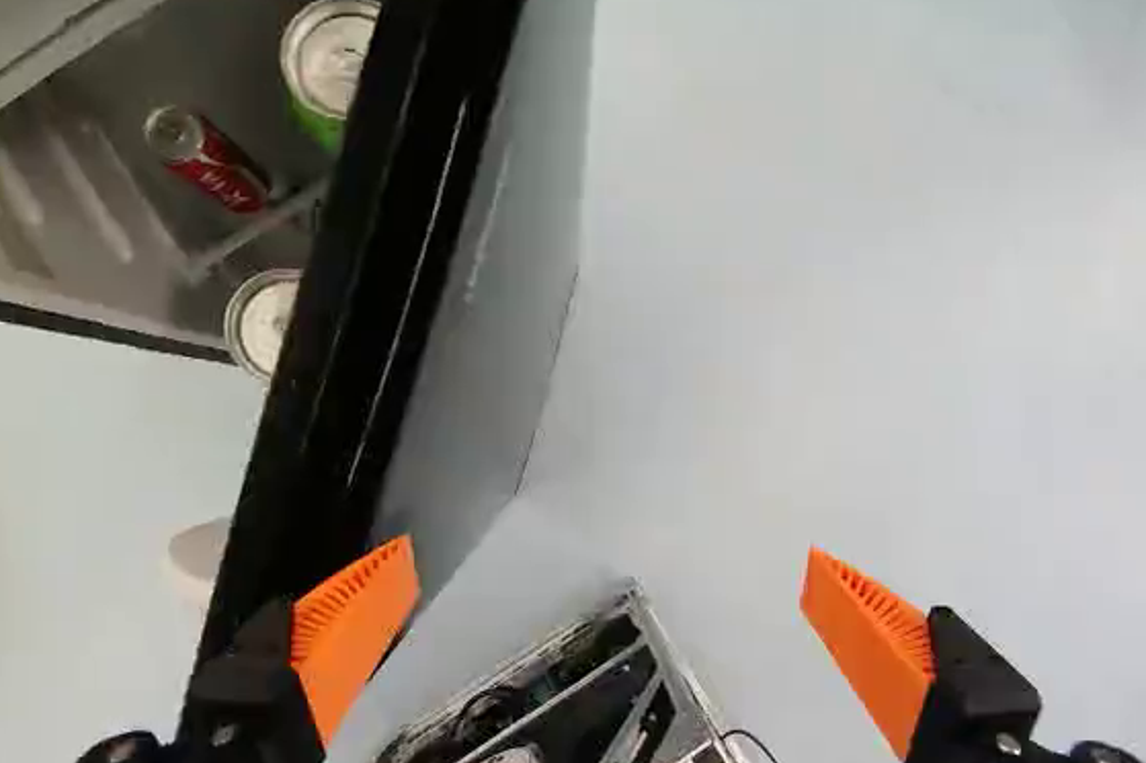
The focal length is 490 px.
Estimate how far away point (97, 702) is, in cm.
87.4
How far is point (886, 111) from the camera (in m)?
1.022
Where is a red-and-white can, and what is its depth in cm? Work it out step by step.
Pixel: (195, 150)
Edges: (189, 180), (227, 136)
Span in the image = sqrt((227 - 189)^2 + (180 - 136)^2) = 58 px
Actual span: about 5.2 cm
Depth = focal length * actual span / span in the image = 490 * 5.2 / 58 = 43.9 cm
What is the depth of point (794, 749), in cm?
103.0
